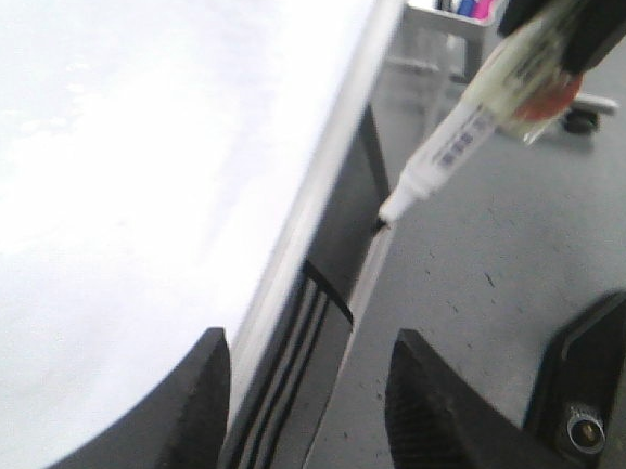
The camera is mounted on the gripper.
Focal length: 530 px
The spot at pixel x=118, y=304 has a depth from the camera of 25 cm.
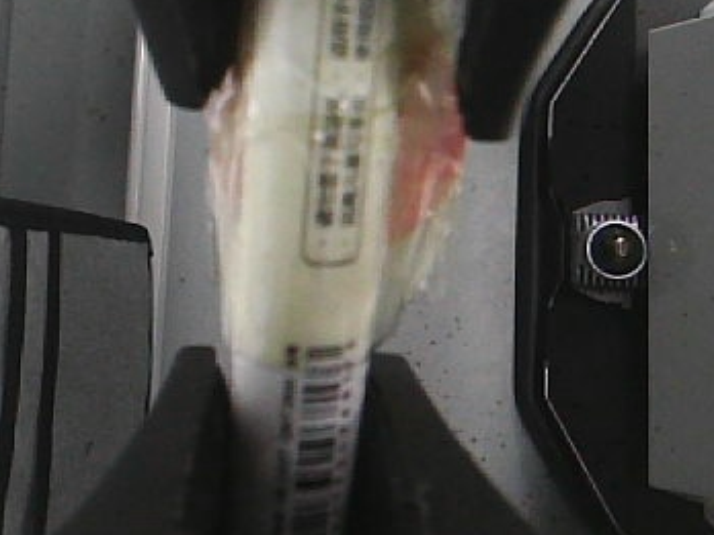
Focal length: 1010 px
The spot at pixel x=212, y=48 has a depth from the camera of 9 cm.
